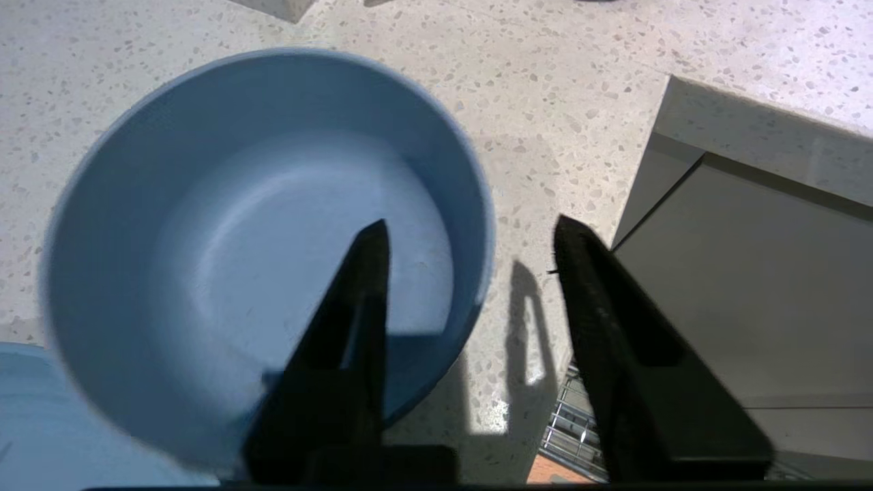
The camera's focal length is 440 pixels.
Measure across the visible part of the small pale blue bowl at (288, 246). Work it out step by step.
Real size ~ 13.1 cm
Edges: (45, 324), (485, 184)
Size in pixels = sqrt((485 - 45)**2 + (324 - 184)**2) = 462 px
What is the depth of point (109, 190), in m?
0.141
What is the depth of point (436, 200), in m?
0.174
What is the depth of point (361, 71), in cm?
15.3
